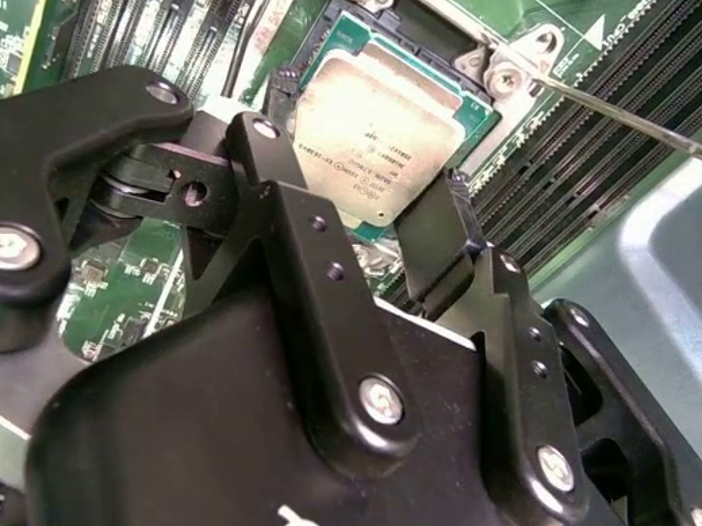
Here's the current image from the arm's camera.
Estimate depth: the surface at (95,354).

Approx. 20.9cm.

which one closer to camera, the surface at (315,325) or the surface at (39,62)?

The surface at (315,325).

Who's closer to the camera, the surface at (461,523) or the surface at (456,258)?

The surface at (461,523).

Depth-wise, the surface at (612,411) or the surface at (264,440): which comes first?

The surface at (264,440).

Let me check the distance from the surface at (612,411) to the surface at (264,440).

Approx. 7.8cm.

